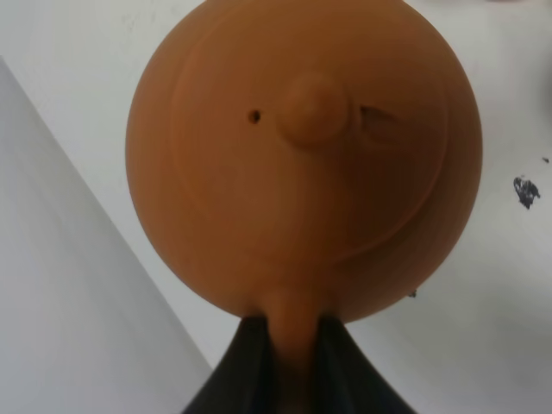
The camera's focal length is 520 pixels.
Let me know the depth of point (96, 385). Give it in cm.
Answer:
~39.8 cm
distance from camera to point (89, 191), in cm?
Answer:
~42.4 cm
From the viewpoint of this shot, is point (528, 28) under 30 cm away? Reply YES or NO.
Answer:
YES
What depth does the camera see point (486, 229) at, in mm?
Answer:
~220 mm
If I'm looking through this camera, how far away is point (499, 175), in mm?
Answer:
~210 mm
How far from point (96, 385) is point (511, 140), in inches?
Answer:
~13.3 in
